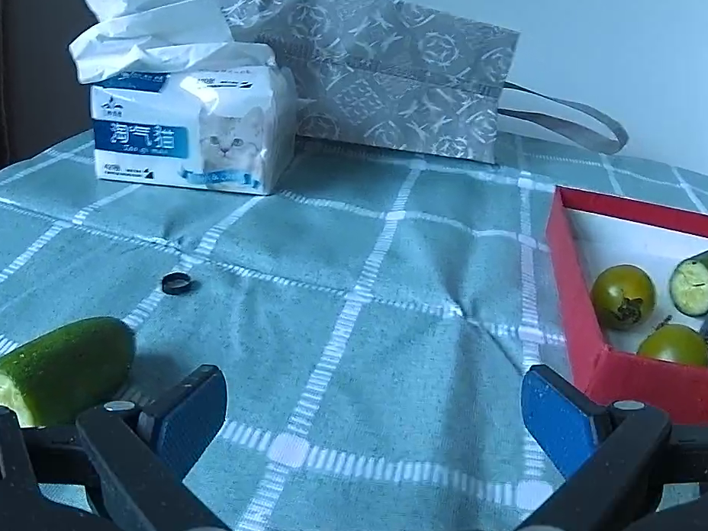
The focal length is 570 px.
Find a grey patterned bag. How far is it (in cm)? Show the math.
Location: (383, 72)
Edge pixels: (388, 147), (419, 6)
Size in pixels = sqrt((419 - 388)^2 + (147 - 6)^2) = 144 px
Actual size: about 12.0 cm
Distance = focal length * actual size / size in pixels = 570 * 12.0 / 144 = 47.5 cm
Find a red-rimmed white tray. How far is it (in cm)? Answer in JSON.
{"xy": [595, 233], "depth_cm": 36.6}
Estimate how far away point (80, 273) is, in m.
0.27
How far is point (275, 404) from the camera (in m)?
0.21
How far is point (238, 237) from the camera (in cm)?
31.8
